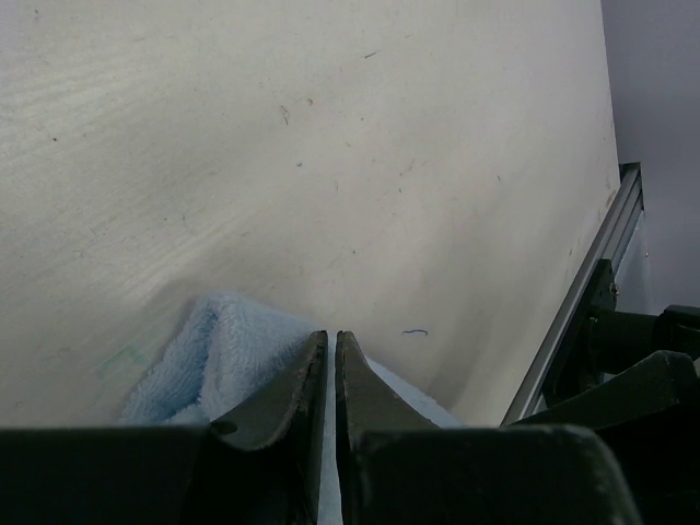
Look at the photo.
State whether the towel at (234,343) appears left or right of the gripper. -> left
